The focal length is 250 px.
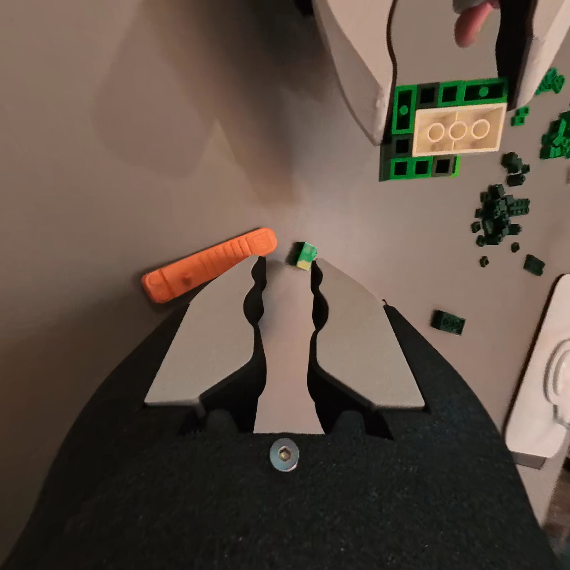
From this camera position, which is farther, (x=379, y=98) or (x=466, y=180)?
(x=466, y=180)

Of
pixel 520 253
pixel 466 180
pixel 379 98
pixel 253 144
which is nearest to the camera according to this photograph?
pixel 379 98

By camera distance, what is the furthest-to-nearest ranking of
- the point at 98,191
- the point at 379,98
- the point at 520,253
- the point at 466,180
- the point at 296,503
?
the point at 520,253 > the point at 466,180 > the point at 98,191 > the point at 379,98 > the point at 296,503

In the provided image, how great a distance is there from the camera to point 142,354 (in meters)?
0.075

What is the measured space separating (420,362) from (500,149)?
0.268 metres

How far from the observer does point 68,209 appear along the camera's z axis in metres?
0.113

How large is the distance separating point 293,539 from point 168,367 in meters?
0.048

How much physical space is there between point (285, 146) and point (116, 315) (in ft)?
0.428

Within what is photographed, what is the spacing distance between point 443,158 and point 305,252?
8.1 centimetres

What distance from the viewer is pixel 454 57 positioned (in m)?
0.192

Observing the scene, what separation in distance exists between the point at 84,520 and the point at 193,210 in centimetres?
12.1

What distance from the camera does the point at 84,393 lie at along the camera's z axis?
0.413ft

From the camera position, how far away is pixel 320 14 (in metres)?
0.085

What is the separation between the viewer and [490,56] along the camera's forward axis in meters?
0.207

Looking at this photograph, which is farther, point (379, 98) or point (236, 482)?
point (379, 98)

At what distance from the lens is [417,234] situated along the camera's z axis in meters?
0.202

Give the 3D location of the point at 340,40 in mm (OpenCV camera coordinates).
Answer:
(19, -85, 86)

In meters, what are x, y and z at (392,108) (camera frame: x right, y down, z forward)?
(0.041, -0.068, 0.095)

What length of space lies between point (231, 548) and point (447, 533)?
0.034 meters

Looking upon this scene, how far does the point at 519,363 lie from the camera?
29.6 centimetres

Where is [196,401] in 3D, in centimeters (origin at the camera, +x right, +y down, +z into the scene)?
(-2.2, 2.8, 6.3)

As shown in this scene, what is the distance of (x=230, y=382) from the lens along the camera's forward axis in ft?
0.221

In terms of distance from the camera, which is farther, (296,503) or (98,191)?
(98,191)
